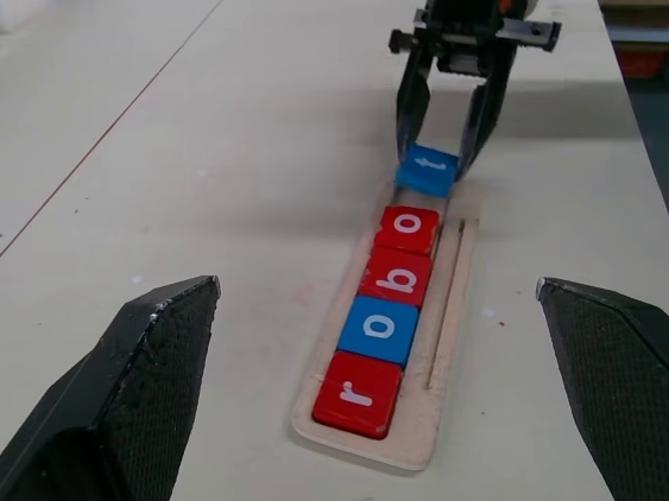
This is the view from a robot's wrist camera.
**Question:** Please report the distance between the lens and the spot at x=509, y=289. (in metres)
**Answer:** 0.228 m

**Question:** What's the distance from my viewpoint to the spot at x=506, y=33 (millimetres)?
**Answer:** 238 mm

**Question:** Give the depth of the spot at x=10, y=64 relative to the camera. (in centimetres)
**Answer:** 43.2 cm

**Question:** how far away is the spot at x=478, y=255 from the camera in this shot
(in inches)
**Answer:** 9.6 in

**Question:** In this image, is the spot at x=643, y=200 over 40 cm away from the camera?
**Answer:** no

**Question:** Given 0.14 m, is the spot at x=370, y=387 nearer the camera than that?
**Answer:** no

